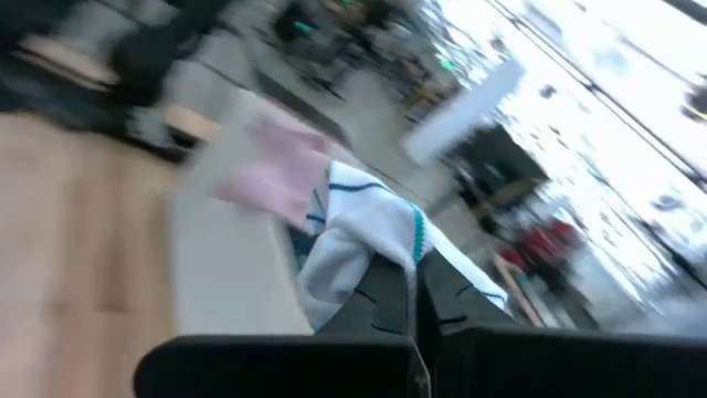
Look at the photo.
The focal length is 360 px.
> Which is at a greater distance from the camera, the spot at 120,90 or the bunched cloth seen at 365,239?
the spot at 120,90
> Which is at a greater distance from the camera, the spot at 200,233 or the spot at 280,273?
the spot at 200,233
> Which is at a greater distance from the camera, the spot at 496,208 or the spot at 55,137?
the spot at 496,208
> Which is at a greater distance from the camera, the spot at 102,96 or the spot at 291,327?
the spot at 102,96
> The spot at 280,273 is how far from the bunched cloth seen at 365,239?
around 26.2 centimetres
